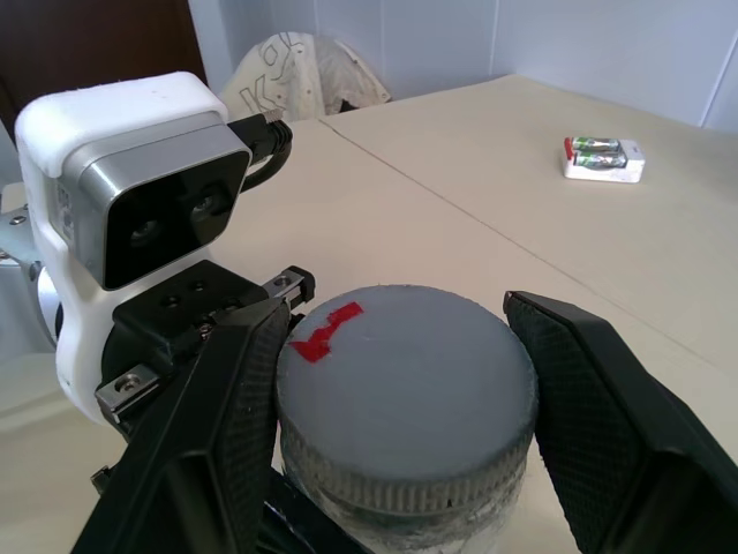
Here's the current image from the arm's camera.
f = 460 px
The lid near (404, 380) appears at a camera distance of 81 mm.
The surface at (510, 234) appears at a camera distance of 404 mm.
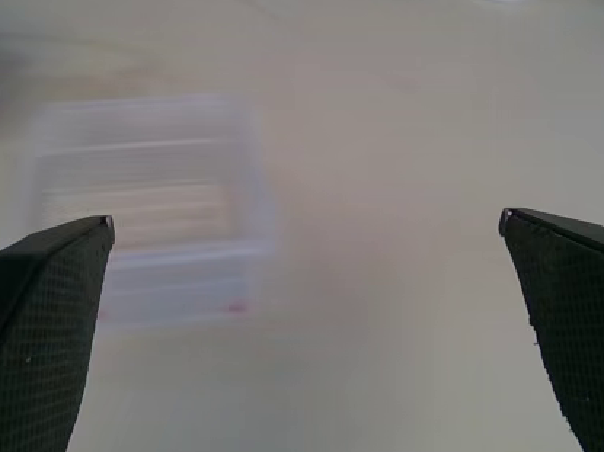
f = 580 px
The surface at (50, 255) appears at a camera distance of 75 mm.
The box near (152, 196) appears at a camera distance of 280 mm.
